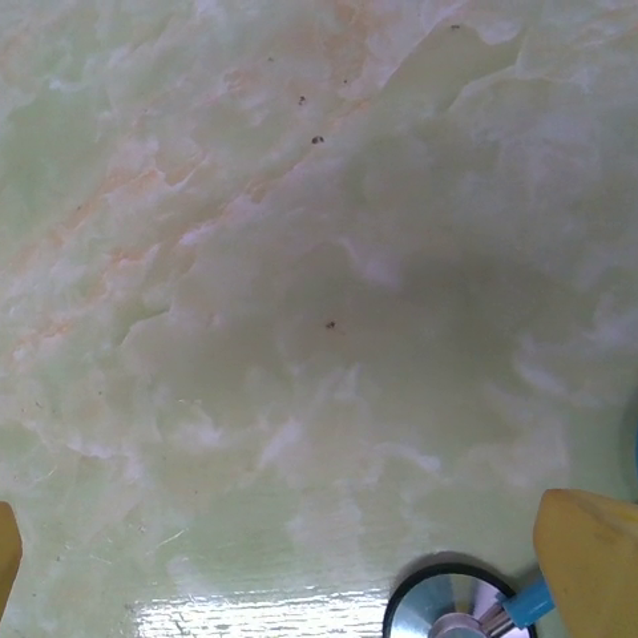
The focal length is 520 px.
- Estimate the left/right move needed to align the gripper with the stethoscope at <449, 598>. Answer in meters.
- right: 0.056 meters
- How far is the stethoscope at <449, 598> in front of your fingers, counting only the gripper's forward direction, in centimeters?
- 4.0 centimeters
